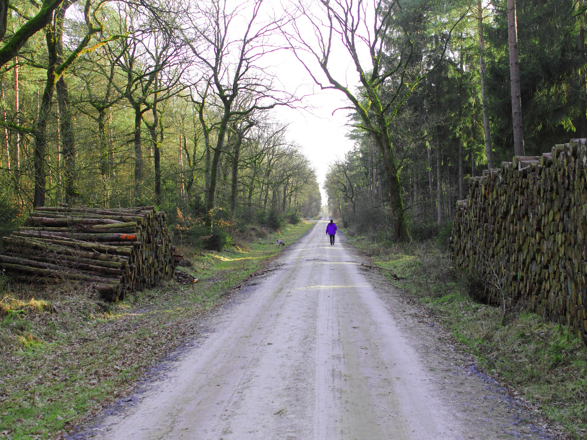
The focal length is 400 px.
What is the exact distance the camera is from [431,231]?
20973 millimetres

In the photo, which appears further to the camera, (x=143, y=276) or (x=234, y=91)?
(x=234, y=91)

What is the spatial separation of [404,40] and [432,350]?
74.2 ft

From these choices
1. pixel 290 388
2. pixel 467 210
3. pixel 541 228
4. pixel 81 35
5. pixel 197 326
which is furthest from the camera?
pixel 81 35

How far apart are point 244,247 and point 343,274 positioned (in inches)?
529

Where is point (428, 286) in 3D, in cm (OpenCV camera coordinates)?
(359, 176, 1063)

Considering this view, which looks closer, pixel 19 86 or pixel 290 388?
pixel 290 388

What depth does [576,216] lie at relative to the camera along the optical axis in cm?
520

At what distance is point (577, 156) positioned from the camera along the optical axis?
204 inches

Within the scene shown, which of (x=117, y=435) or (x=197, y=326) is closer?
(x=117, y=435)

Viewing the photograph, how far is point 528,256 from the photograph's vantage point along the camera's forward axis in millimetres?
6859

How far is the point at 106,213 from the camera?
11301 mm

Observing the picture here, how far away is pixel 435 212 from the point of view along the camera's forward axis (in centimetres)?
2931

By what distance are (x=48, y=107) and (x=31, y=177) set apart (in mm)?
2554

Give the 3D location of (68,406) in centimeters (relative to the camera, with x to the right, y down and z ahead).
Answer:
(-248, 205, 452)

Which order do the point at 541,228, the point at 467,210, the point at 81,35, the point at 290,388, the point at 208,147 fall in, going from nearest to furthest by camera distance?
1. the point at 290,388
2. the point at 541,228
3. the point at 467,210
4. the point at 81,35
5. the point at 208,147

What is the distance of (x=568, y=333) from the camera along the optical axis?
528 centimetres

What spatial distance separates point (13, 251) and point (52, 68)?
17.2 ft

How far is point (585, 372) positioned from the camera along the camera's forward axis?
452 centimetres

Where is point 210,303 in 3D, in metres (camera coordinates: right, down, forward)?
(-2.04, 2.06, 9.98)

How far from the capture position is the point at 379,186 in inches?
1593

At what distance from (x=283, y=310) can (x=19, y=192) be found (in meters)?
5.88

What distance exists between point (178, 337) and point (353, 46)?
17.7 m
